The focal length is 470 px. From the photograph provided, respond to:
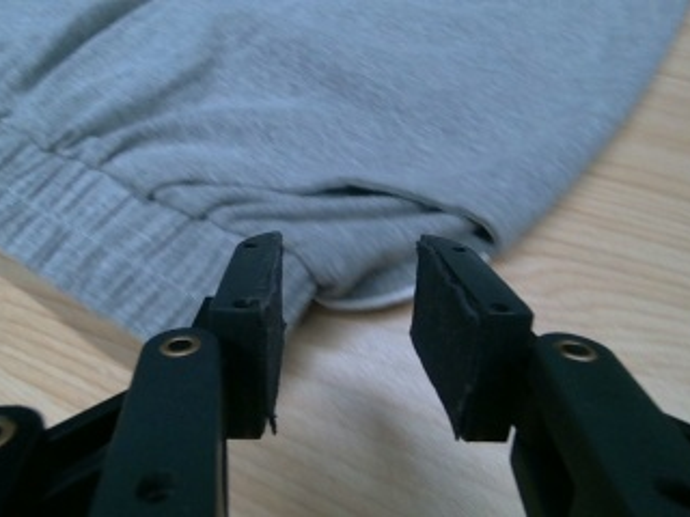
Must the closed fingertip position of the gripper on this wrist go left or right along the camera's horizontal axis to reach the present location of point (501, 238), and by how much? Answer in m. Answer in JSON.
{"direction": "right", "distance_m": 0.047}

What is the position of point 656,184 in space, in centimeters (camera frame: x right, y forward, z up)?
(11.5, 18.0, 2.7)

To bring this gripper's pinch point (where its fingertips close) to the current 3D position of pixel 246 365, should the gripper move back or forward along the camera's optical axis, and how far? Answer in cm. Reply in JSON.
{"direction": "back", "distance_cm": 3.9}

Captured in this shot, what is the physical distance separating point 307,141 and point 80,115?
91 mm

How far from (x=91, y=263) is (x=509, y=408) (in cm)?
12.1

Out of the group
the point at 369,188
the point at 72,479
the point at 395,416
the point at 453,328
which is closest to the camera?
the point at 72,479

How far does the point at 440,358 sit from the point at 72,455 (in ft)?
0.202

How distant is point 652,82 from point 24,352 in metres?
0.268

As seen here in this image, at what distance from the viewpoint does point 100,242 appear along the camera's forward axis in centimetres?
14.2

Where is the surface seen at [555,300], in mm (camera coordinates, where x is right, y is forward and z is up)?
(66, 151, -13)

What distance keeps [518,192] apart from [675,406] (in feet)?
0.252

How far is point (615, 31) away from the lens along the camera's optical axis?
23.0cm

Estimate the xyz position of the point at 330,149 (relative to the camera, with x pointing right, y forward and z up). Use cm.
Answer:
(-0.5, 17.4, 4.0)

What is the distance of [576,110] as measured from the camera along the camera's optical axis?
0.644 ft

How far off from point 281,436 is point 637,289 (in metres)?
0.119

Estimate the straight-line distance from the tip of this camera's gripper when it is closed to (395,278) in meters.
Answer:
0.027

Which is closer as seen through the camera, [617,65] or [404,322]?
[404,322]

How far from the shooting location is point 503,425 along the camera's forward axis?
0.255 ft

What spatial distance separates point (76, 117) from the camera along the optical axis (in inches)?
6.99

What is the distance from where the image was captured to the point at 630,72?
214mm

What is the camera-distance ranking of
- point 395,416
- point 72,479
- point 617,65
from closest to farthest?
point 72,479, point 395,416, point 617,65

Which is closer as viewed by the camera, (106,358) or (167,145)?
(106,358)

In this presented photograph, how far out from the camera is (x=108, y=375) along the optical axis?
0.133m

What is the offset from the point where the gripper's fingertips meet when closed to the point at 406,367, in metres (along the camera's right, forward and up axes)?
(0.017, 0.025, -0.025)

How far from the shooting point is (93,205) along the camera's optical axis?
155 millimetres

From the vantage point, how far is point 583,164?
0.596ft

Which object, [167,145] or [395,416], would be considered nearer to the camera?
[395,416]
